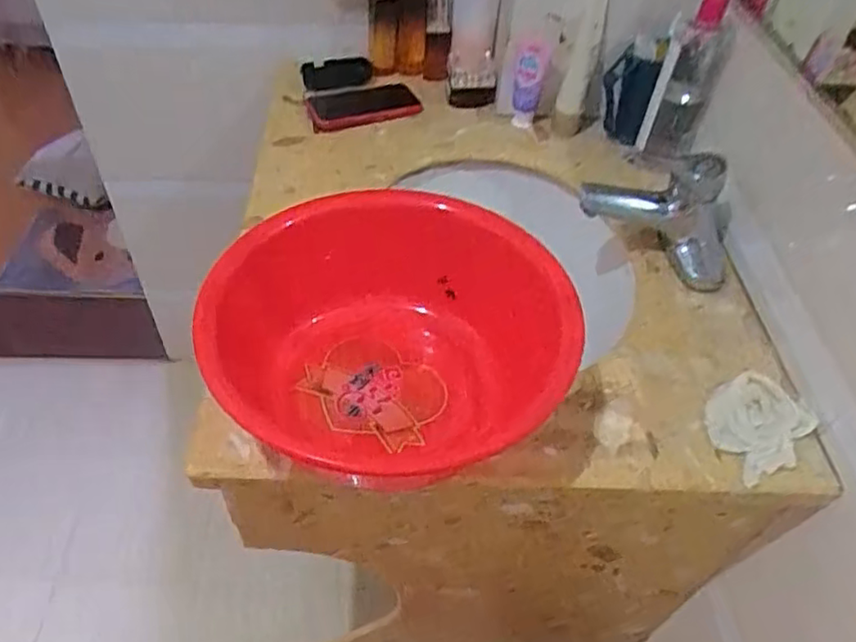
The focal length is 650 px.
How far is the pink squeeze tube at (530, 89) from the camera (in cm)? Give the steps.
Edge pixels: (536, 39), (518, 128)
True span ≈ 13.0 cm
Span in the image = √((536 − 518)² + (128 − 39)²) = 91 px
Depth = focal length × true span ÷ span in the image = 650 × 13.0 ÷ 91 = 92.9 cm
